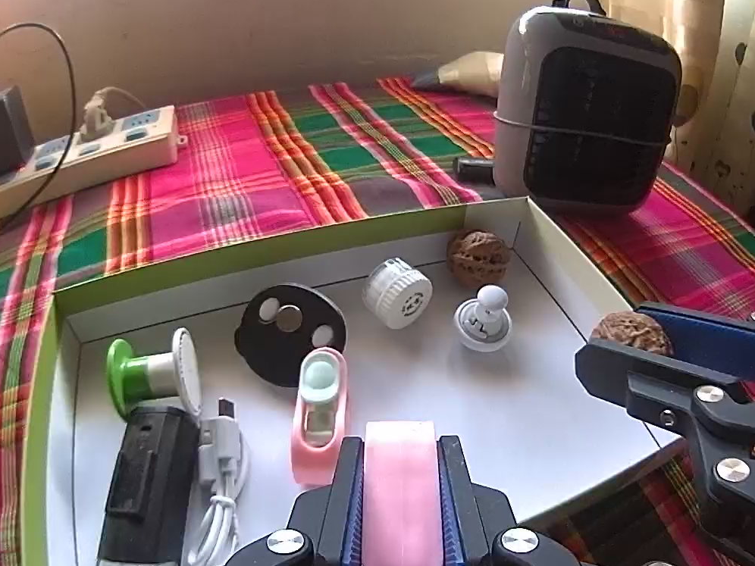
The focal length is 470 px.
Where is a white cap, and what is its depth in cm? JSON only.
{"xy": [396, 290], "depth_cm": 19.1}
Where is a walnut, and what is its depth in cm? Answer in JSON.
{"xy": [635, 331], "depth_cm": 13.2}
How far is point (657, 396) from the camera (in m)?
0.106
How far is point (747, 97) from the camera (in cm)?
57.3
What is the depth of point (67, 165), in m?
0.274
